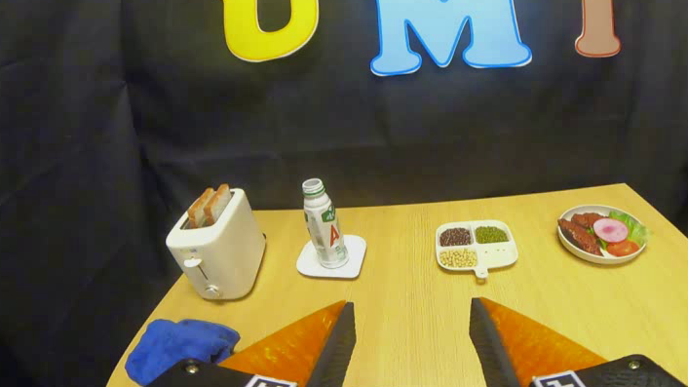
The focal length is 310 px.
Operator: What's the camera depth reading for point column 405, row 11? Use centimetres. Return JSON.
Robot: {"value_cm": 49.7}
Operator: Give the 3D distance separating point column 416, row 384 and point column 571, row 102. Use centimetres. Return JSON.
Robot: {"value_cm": 68.4}
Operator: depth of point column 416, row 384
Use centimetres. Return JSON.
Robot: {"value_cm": 33.5}
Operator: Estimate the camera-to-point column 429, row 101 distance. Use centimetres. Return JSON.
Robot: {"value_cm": 59.5}
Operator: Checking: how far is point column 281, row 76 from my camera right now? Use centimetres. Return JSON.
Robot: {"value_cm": 61.9}
